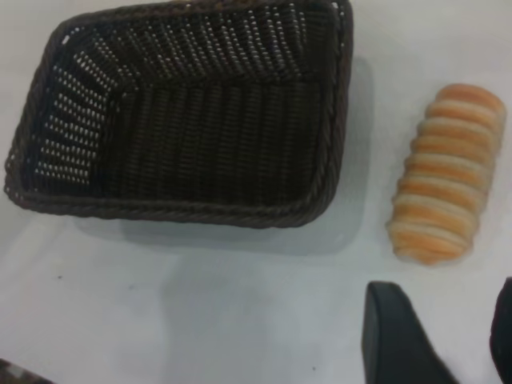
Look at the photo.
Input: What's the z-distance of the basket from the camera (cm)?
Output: 49.8 centimetres
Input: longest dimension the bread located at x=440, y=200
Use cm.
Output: 14.3 centimetres
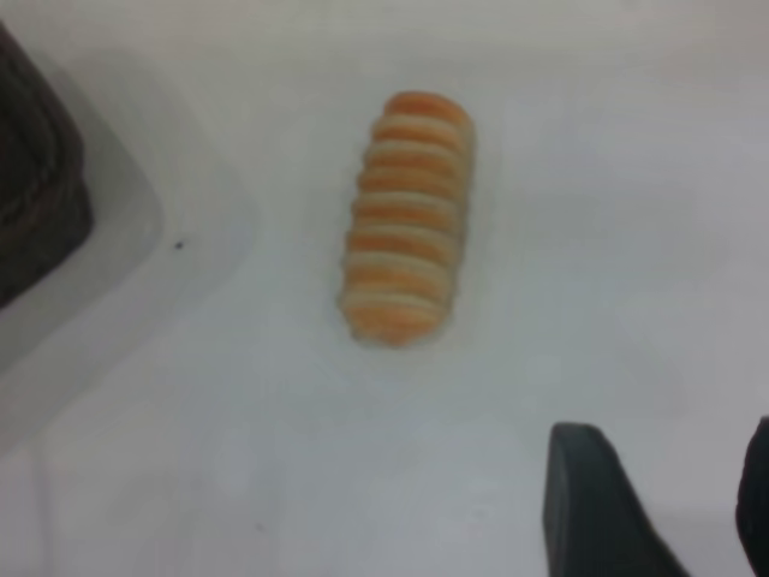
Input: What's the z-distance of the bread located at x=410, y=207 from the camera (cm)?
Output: 38.5 centimetres
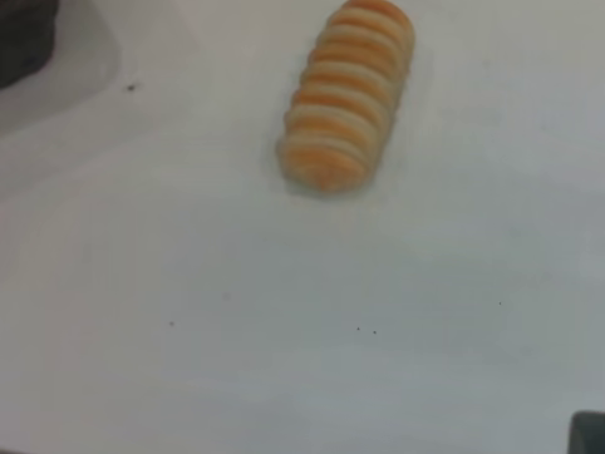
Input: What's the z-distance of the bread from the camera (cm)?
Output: 45.2 centimetres
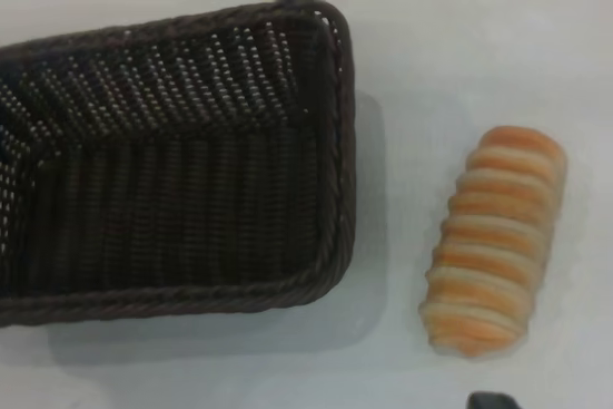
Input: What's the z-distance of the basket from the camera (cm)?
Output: 50.9 centimetres
